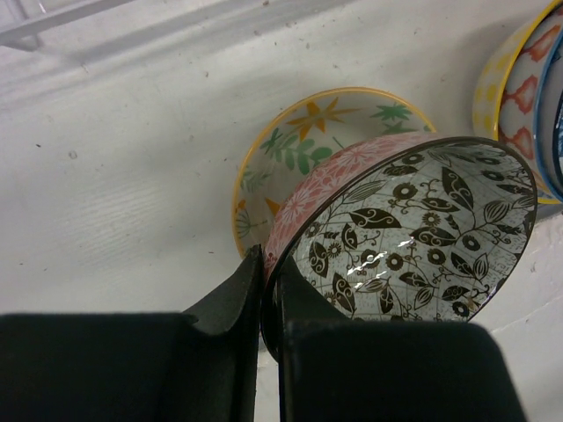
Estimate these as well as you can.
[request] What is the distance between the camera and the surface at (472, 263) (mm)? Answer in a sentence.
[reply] From where the picture was taken, the surface at (472, 263) is about 165 mm away.
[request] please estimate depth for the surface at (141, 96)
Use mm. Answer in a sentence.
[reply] The distance between the lens and the surface at (141, 96) is 186 mm.
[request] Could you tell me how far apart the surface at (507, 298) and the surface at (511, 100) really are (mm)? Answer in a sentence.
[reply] The surface at (507, 298) and the surface at (511, 100) are 196 mm apart.
